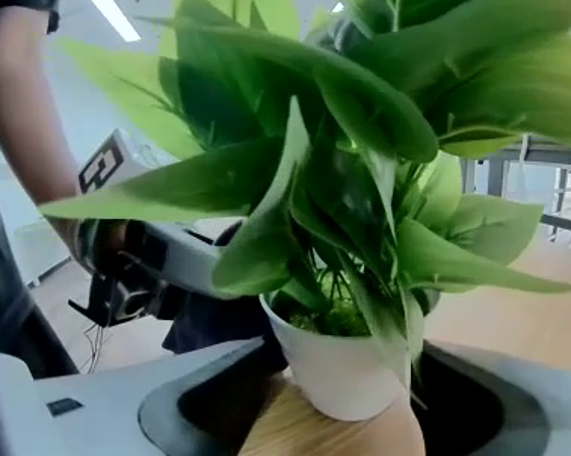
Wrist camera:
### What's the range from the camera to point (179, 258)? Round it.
Around 0.14 metres.

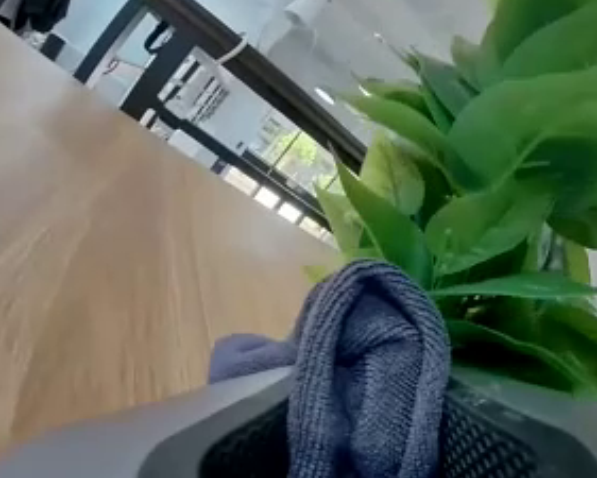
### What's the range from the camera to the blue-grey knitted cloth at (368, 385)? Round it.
Around 0.09 metres.

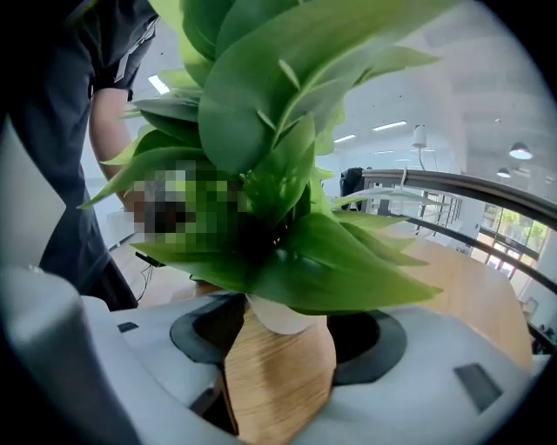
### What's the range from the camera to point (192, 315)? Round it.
Around 0.05 metres.

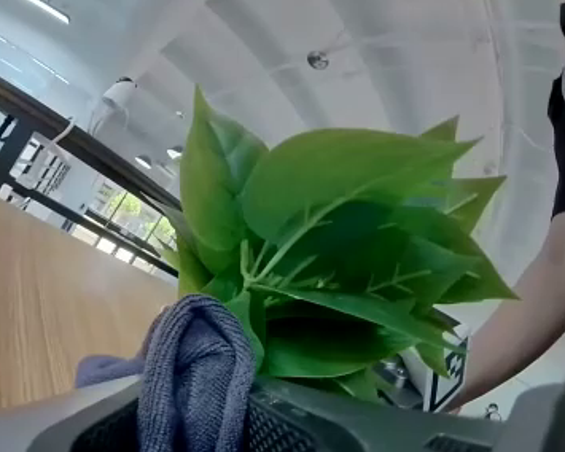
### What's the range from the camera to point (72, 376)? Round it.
Around 0.11 metres.

